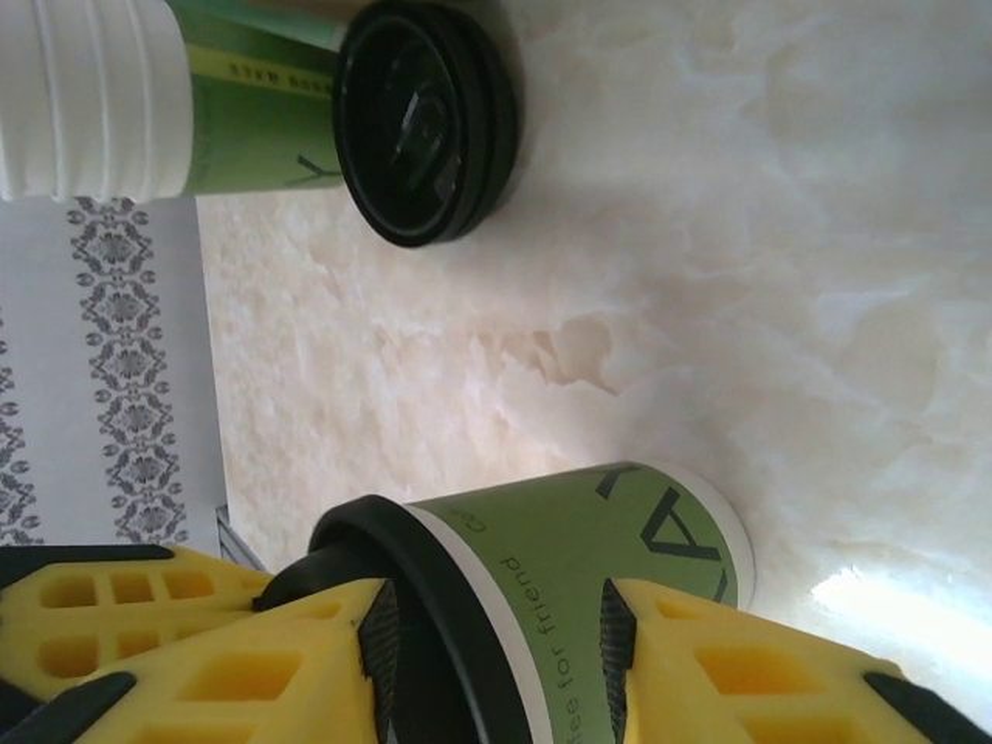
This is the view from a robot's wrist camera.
Operator: If this shot were displayed mirrored, like a selfie preview, is the takeout coffee at column 589, row 582 on the right or left of the round dark cap at column 427, row 124?
Robot: left
Operator: The arm nudges the takeout coffee at column 589, row 582 directly toward the round dark cap at column 427, row 124. In which image direction does the takeout coffee at column 589, row 582 move, left or right?
Robot: left
Operator: If this photo were flipped upside down, would the takeout coffee at column 589, row 582 appear below the brownish stain at column 566, row 349?
Robot: no
Operator: Rebuilding this photo as paper cutout layers, should the brownish stain at column 566, row 349 be placed behind the takeout coffee at column 589, row 582?
Robot: yes
Operator: If you index the photo as a matrix with rows counted from the top, does the round dark cap at column 427, row 124 sit in a later row than the brownish stain at column 566, row 349?
Robot: no
